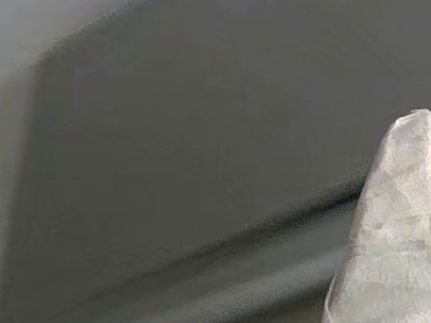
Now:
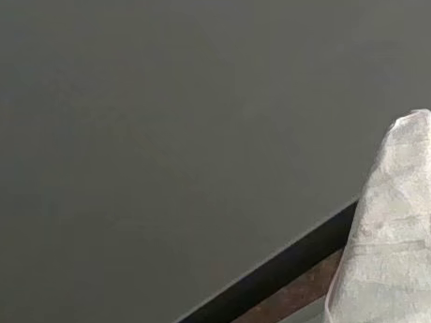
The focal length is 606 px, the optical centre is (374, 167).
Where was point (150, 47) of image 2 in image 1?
[357, 77]
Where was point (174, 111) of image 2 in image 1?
[365, 105]
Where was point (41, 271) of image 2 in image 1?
[290, 165]
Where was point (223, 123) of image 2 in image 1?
[387, 113]
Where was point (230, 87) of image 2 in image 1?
[393, 98]
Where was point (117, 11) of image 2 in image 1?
[344, 59]
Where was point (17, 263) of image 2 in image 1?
[278, 161]
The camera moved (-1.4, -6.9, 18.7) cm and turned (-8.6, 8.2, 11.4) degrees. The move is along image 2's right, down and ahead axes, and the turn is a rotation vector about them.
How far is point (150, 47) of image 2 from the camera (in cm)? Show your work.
Match in image 1: (357, 77)
Lens distortion: small
With the camera's turn undone = (357, 77) rotated by (8.6, -8.2, -11.4) degrees = (240, -6)
Parallax in x = 240 − 150 = 90 px
Pixels from centre = 240 − 374 = -134 px
Depth = (focal length × move right − pixels from centre × move ahead) ÷ parallax = (606 × (-1.4) − (-134) × 18.7) ÷ 90 = (-848.4 − (-2505.8)) ÷ 90 = 1657.4 ÷ 90 = 18.4 cm
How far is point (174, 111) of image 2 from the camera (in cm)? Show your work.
Match in image 1: (365, 105)
Lens distortion: small
With the camera's turn undone = (365, 105) rotated by (8.6, -8.2, -11.4) degrees = (254, 22)
Parallax in y = 22 − 111 = -89 px
Pixels from centre = 22 − 167 = -145 px
Depth = (focal length × move down − pixels from centre × move ahead) ÷ parallax = (606 × (-6.9) − (-145) × 18.7) ÷ (-89) = (-4181.4 − (-2711.5)) ÷ (-89) = -1469.9 ÷ (-89) = 16.5 cm
